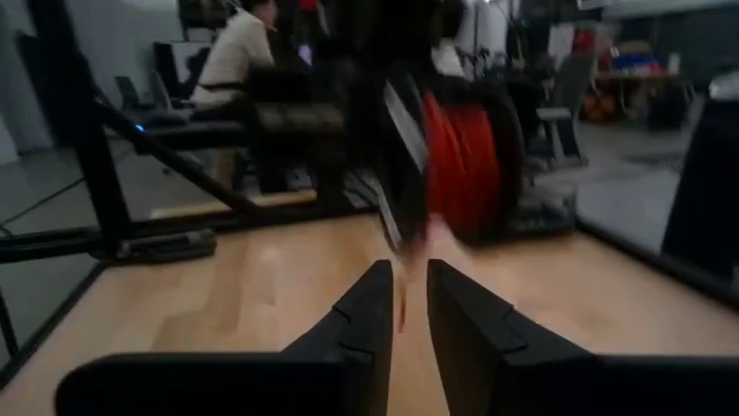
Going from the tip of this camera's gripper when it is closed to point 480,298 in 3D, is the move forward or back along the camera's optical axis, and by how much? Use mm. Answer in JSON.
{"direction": "back", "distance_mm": 31}

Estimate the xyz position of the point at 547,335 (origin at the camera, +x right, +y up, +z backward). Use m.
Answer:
(0.029, -0.021, -0.063)

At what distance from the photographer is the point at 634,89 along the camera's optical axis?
506.9 centimetres

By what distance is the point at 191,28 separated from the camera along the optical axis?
4828 millimetres

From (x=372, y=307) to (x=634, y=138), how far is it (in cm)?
589.1

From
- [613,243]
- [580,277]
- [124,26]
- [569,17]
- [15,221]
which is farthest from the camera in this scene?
[569,17]

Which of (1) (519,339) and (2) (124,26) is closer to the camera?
(1) (519,339)

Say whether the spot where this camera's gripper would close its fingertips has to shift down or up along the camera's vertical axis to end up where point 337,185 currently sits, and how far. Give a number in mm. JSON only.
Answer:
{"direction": "up", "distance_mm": 64}

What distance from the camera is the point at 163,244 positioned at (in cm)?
59.3

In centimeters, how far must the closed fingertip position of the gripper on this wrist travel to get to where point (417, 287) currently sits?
37.3

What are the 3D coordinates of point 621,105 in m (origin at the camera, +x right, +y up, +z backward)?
(3.511, 1.472, -5.231)

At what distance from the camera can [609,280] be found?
0.47 metres

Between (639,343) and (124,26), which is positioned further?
(124,26)

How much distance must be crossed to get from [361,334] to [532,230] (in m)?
0.57

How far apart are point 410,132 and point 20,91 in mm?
6496

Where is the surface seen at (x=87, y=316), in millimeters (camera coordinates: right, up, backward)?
(-339, -125, -439)

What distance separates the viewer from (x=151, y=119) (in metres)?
1.00

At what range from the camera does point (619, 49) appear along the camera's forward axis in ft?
16.50

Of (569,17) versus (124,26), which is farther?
(569,17)

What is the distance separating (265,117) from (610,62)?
6227 mm

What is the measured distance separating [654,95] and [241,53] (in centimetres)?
538.5

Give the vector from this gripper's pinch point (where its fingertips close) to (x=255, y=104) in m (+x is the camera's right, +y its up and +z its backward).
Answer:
(-0.077, 0.079, -0.103)

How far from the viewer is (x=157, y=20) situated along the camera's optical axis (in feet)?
15.49

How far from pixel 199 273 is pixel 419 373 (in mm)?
348

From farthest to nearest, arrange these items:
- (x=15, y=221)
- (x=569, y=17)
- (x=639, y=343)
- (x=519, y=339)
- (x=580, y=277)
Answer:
(x=569, y=17) → (x=15, y=221) → (x=580, y=277) → (x=639, y=343) → (x=519, y=339)

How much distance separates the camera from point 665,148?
161.24 inches

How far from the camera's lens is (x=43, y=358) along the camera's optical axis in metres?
0.38
